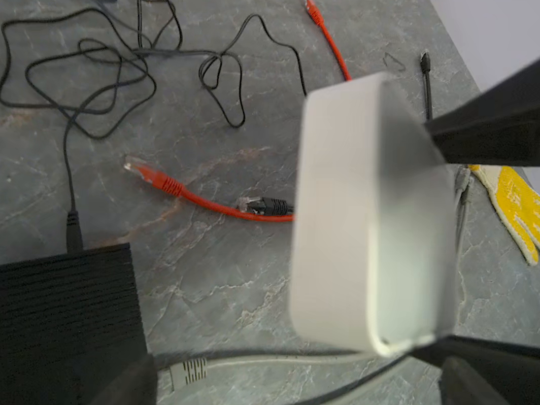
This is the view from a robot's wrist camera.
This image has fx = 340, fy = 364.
(1) Which word, right or left, makes 'the black ribbed switch near (61, 310) is not to the ___ of the gripper' false from the camera's view?
Solution: left
(2) Which way should the black ribbed switch near (61, 310) slide to reach the nearer side edge of the photo, right or left?
Solution: left
